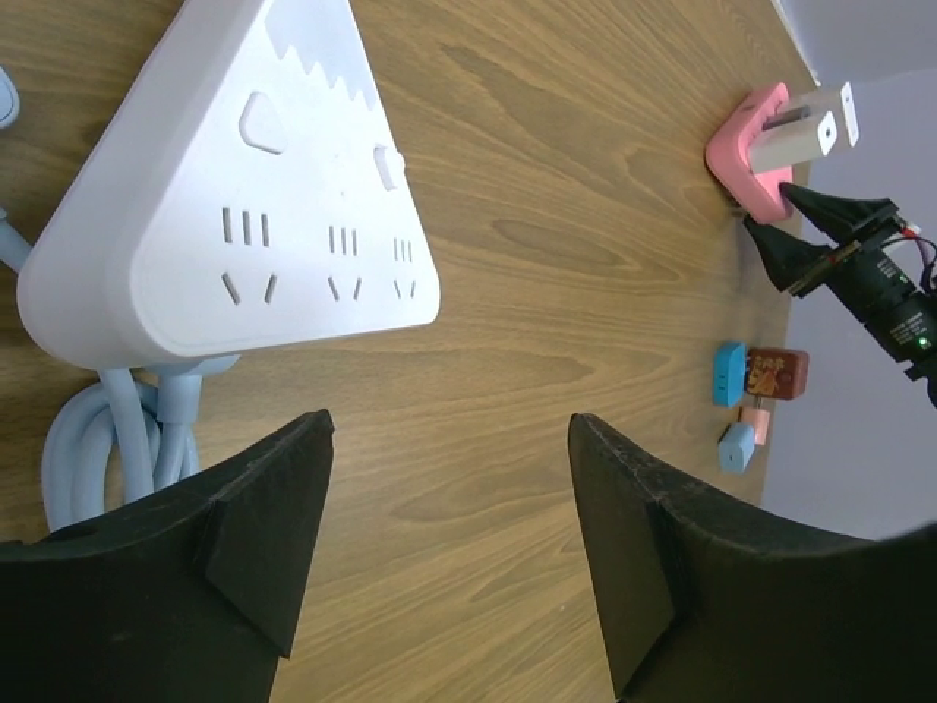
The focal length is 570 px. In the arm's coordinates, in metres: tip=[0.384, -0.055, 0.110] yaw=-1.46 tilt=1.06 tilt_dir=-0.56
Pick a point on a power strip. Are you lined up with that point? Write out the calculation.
Power strip: at (248, 204)
Where the gripper would land if it went straight down: (262, 380)
Error right in the picture: about -0.038 m
Error up in the picture: about 0.055 m
Picture right, in the arm's axes = (cos(yaw), sin(yaw)) = (cos(-1.46), sin(-1.46)) = (0.111, -0.994)
Picture up, in the arm's axes = (-sin(yaw), cos(yaw)) = (0.994, 0.111)
Move = error right * picture right + error up * picture up = -0.038 * (0.111, -0.994) + 0.055 * (0.994, 0.111) = (0.050, 0.044) m
Goal = tip + move = (0.384, -0.055) + (0.050, 0.044) = (0.434, -0.011) m
Distance to move = sqrt(0.050^2 + 0.044^2) = 0.067 m
Lined up (within 0.02 m)? 0.067 >= 0.02, so no
